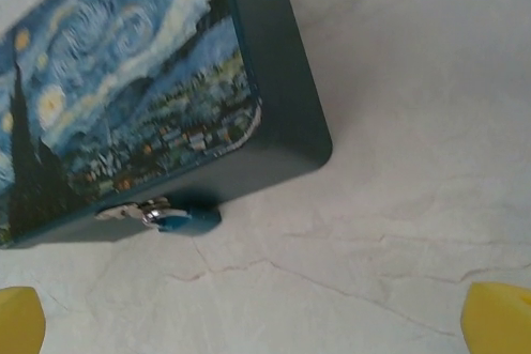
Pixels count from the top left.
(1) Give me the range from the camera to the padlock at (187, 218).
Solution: around 21.4 cm
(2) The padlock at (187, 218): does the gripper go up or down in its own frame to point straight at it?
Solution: down
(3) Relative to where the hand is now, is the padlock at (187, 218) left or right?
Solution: left
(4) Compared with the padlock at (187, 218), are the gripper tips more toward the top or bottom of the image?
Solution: bottom
